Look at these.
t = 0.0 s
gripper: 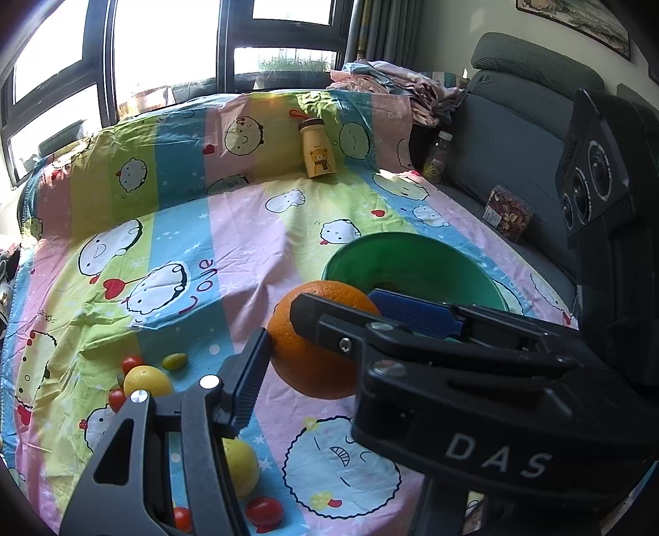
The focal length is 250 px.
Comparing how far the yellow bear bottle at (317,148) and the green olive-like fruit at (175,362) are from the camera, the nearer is the green olive-like fruit.
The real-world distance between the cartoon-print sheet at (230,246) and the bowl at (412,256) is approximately 26.4 cm.
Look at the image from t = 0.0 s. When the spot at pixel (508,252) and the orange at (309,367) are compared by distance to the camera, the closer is the orange at (309,367).
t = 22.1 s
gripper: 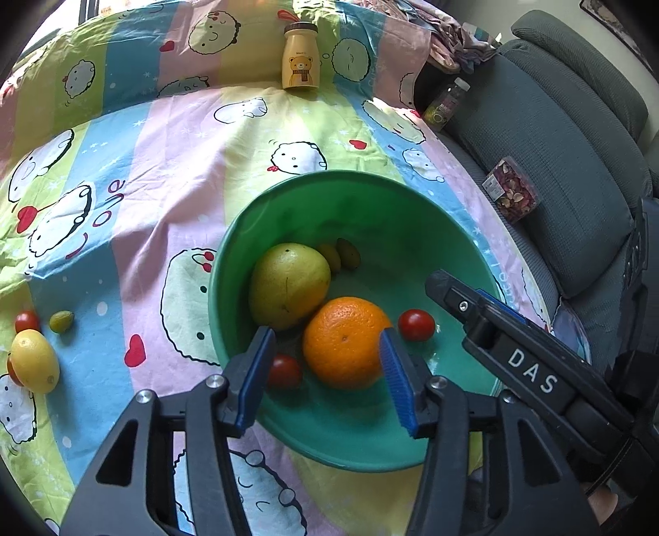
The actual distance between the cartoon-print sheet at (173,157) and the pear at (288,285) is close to 21.4 cm.
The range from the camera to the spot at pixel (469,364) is 17.0 cm.
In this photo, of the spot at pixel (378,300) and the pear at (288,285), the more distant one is the spot at pixel (378,300).
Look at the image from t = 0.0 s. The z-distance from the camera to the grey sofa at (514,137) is 52.8 cm.
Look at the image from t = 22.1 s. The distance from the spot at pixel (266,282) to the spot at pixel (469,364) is 16.6 cm.
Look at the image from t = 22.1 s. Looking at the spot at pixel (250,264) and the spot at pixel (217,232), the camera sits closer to the spot at pixel (250,264).
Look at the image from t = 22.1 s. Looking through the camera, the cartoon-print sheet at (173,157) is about 22.4 cm away.
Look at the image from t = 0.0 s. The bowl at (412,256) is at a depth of 32.4 cm.
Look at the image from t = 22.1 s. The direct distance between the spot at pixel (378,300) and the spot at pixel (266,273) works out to 11.1 cm.
